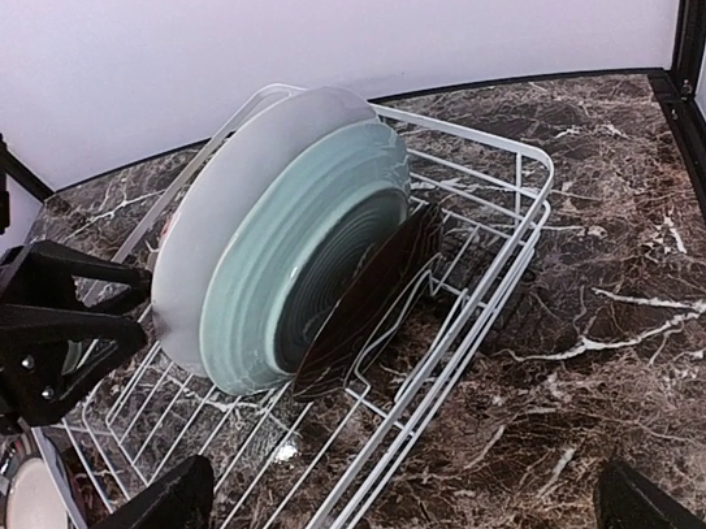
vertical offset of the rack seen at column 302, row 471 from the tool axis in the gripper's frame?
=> 20.1 cm down
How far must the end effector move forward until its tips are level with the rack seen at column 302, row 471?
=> 15.9 cm
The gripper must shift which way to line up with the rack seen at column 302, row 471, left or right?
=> Left
